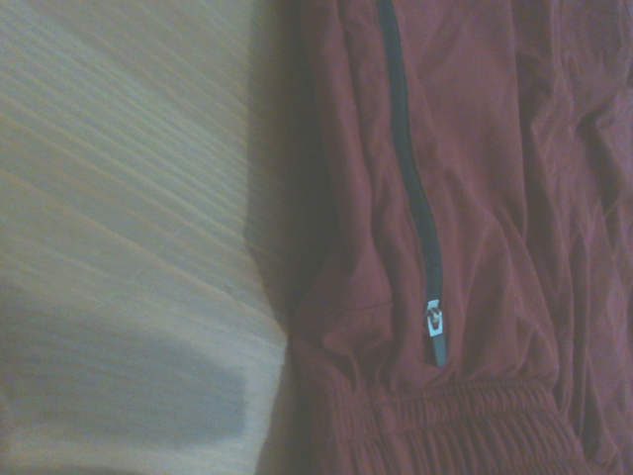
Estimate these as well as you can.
Q1. Looking at this photo, what's the depth of the gathered waistband at 445,426? A rough figure will do. Tell me briefly.
A1. I'd say 20 centimetres.

Q2. How far does the spot at 576,266 lie from the point of view of this shot? A rough figure will do. Tell me briefly.
A2. It's about 31 centimetres away.

Q3. Tell me how far it is between the shorts at 465,198 and the gathered waistband at 445,426. A rough figure will do. Tell me briefly.
A3. roughly 8 centimetres

Q4. How far does the camera sit from the dark zipper at 410,188? A rough figure will do. Tell me briefly.
A4. About 18 centimetres.

Q5. what is distance of the shorts at 465,198 to the camera
A rough figure will do. Tell me briefly.
A5. Looks like 21 centimetres.

Q6. How far off is the spot at 56,399 from whoever took this picture? A rough figure will do. Tell me briefly.
A6. Close to 13 centimetres.

Q7. Is the spot at 16,306 or the spot at 480,424 the nearer one? Tell me briefly.
A7. That's the spot at 16,306.

Q8. The spot at 324,170 — depth? A rough figure will do. Tell me briefly.
A8. Depth: 19 centimetres.

